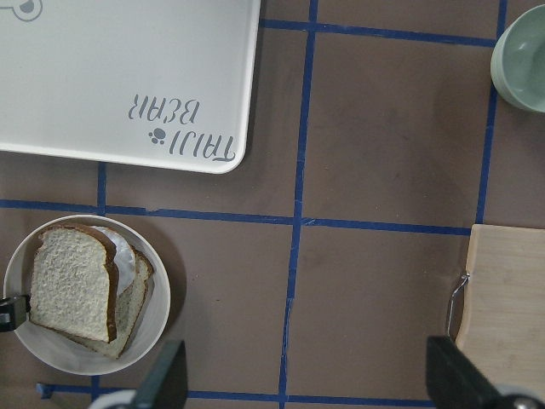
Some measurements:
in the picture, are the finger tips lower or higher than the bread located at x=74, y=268 lower
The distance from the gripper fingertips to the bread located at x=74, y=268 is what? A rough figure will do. 391 mm
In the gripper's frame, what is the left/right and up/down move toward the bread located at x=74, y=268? left: 247 mm, down: 45 mm
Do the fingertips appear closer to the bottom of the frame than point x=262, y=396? no
